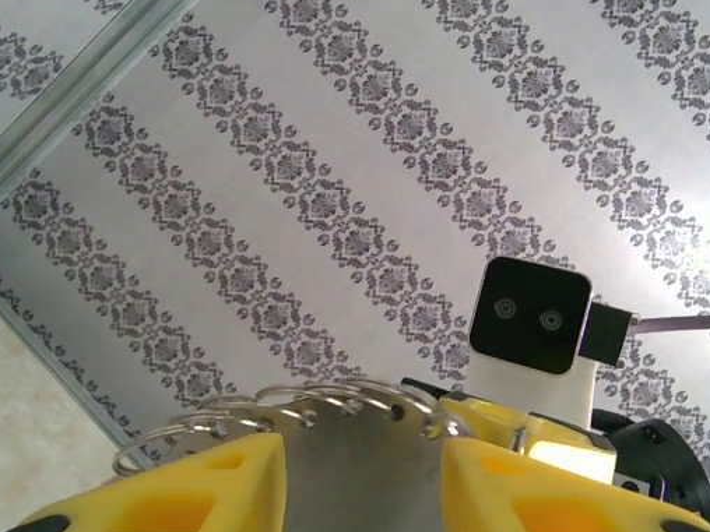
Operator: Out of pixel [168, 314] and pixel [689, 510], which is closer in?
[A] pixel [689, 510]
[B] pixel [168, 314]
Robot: [A] pixel [689, 510]
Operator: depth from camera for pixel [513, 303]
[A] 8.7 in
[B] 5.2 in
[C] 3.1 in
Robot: [A] 8.7 in
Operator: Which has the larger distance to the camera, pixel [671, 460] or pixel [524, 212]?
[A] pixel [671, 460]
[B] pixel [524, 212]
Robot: [B] pixel [524, 212]
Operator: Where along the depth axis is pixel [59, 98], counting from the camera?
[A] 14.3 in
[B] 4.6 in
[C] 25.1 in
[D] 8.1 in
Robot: [C] 25.1 in
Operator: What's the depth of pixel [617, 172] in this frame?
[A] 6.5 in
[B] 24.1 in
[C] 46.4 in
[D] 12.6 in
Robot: [B] 24.1 in
